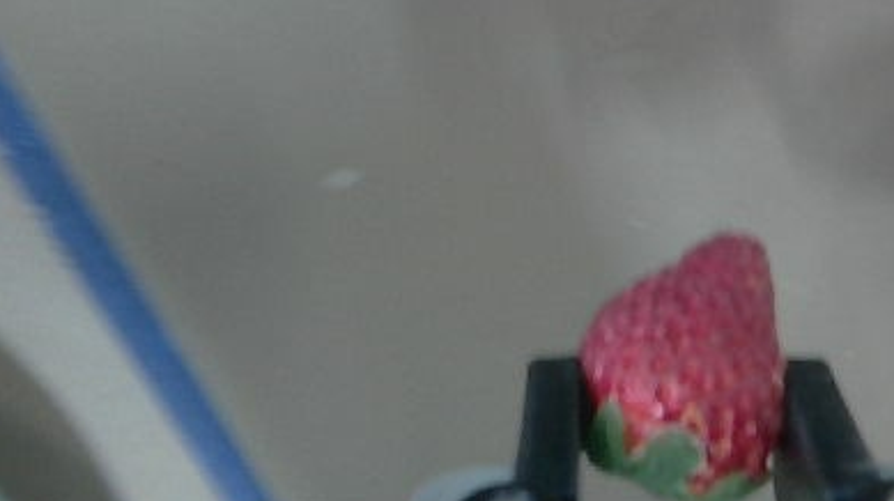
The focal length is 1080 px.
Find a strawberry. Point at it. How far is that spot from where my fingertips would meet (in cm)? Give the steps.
Where the fingertips would meet: at (682, 420), depth ≈ 15.9 cm
Strawberry: at (681, 352), depth ≈ 14.6 cm
Forward = object depth − fingertip depth = 14.6 − 15.9 = -1.3 cm
Right of the fingertips ≈ -0.1 cm
Down from the fingertips ≈ -1.2 cm
Distance = √(forward² + right² + down²) = √((-1.3)² + (-0.1)² + (-1.2)²) = 1.8 cm
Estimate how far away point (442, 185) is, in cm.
20.9
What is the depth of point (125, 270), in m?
0.206
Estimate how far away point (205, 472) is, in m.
0.227
